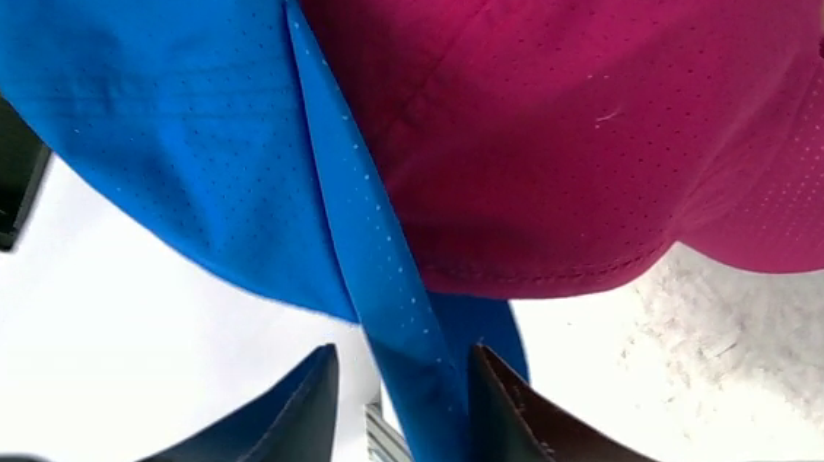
Q: Loading items starting from the right side of the image, is the pink hat at (576, 105) loaded after or before the blue hat at (244, 163)?
A: Before.
Q: Is it true that the pink hat at (576, 105) is anywhere but the right half of the image?
A: No.
